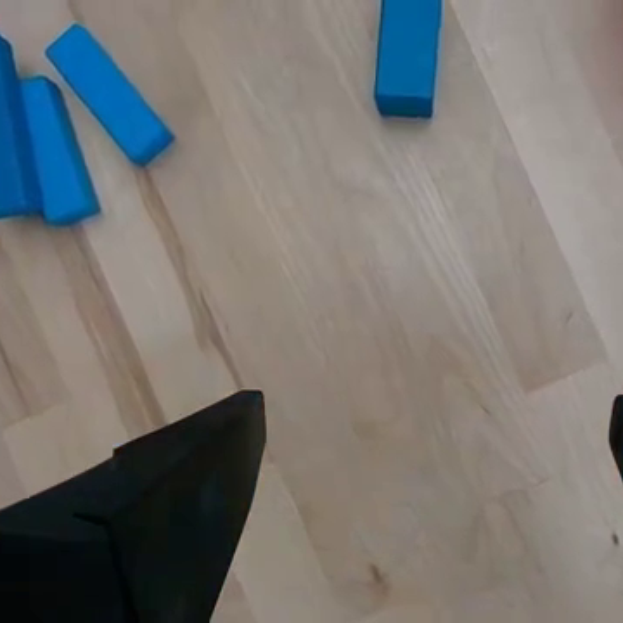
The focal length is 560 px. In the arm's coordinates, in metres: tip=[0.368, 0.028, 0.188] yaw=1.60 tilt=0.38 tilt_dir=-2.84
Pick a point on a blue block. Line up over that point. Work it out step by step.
Blue block: at (87, 68)
Going straight down, the gripper lands at: (451, 351)
Error right in the picture ≈ -0.192 m
Error up in the picture ≈ 0.152 m
Picture right, in the arm's axes = (cos(yaw), sin(yaw)) = (cos(1.60), sin(1.60)) = (-0.029, 1.000)
Picture up, in the arm's axes = (-sin(yaw), cos(yaw)) = (-1.000, -0.029)
Move = error right × picture right + error up × picture up = -0.192 × (-0.029, 1.000) + 0.152 × (-1.000, -0.029) = (-0.146, -0.196) m
New position = tip + move = (0.368, 0.028) + (-0.146, -0.196) = (0.222, -0.168) m
Length of the move = √((-0.146)² + (-0.196)²) = 0.244 m
Lined up already (within 0.02 m)? 0.244 ≥ 0.02, so no
